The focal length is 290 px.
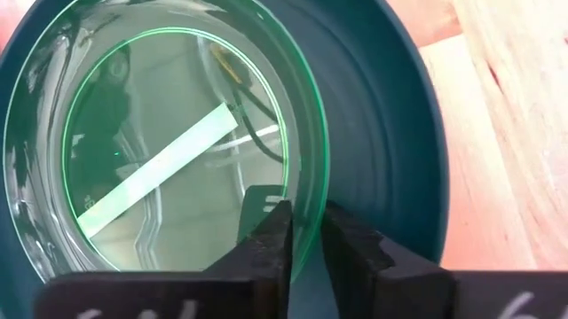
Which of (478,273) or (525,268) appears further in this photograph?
(525,268)

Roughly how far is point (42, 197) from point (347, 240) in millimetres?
151

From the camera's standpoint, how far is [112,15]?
0.132m

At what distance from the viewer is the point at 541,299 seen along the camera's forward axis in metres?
0.036

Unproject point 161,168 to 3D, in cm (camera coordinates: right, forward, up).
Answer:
(-5.4, 12.8, -0.4)

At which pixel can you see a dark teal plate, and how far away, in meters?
[390, 124], 0.103 meters

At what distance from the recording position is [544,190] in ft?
0.323

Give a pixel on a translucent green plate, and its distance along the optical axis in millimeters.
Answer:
[177,151], 126 millimeters

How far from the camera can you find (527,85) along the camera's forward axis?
0.331 feet

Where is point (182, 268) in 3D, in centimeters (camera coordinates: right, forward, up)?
(-4.3, 12.5, -4.7)

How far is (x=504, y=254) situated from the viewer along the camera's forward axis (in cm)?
10.1

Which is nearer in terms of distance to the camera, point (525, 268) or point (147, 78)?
point (525, 268)

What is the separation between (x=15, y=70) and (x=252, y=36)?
0.387ft

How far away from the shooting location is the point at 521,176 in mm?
100

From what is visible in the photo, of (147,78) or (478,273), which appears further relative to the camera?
(147,78)

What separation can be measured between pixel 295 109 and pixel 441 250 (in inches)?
2.87

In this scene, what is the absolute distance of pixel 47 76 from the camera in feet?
0.459

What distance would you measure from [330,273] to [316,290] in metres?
0.019

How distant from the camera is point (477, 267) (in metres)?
0.103
